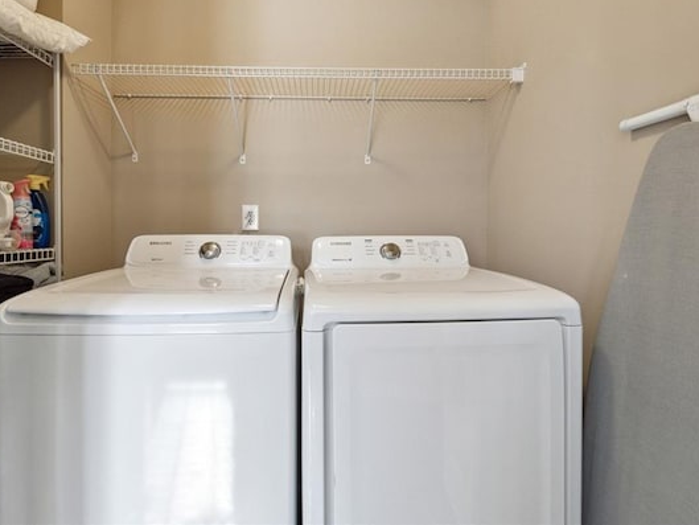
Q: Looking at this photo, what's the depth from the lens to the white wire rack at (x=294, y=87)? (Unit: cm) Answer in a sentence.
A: Measured from the camera, the white wire rack at (x=294, y=87) is 213.3 cm away.
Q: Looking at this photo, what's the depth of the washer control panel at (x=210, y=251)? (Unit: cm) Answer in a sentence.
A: Measured from the camera, the washer control panel at (x=210, y=251) is 185.5 cm away.
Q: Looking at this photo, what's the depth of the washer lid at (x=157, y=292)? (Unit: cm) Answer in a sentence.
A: Measured from the camera, the washer lid at (x=157, y=292) is 125.1 cm away.
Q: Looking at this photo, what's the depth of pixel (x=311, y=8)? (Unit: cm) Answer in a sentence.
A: Measured from the camera, pixel (x=311, y=8) is 214.9 cm away.
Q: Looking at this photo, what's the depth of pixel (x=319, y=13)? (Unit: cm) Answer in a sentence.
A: Measured from the camera, pixel (x=319, y=13) is 215.2 cm away.
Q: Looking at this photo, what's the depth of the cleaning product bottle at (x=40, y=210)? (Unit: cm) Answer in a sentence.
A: Measured from the camera, the cleaning product bottle at (x=40, y=210) is 168.2 cm away.
